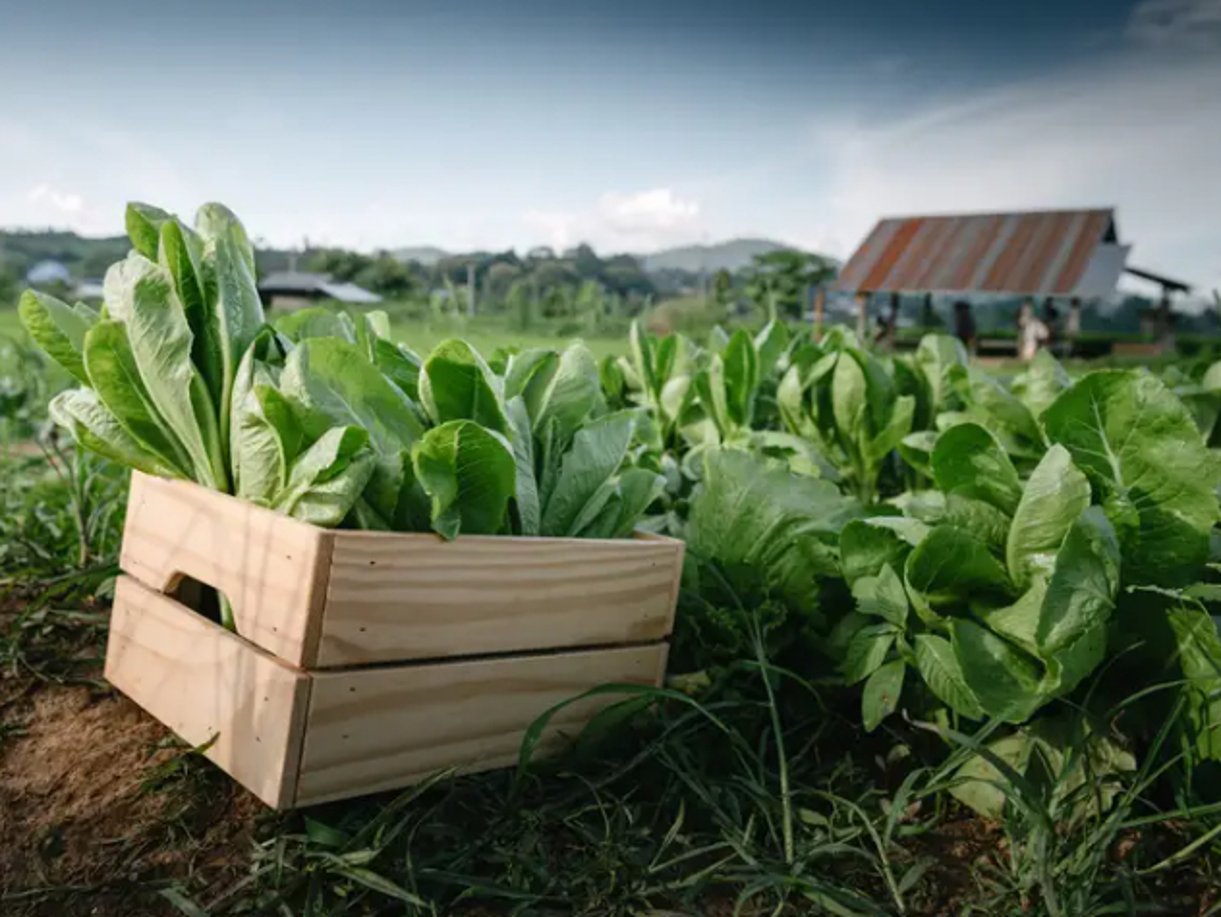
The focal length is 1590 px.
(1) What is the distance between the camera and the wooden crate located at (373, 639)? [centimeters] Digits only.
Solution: 103.9
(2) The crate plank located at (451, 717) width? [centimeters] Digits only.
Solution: 7.5
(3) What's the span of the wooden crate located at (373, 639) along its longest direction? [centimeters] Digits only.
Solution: 37.8
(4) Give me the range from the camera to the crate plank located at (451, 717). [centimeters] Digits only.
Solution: 109.1
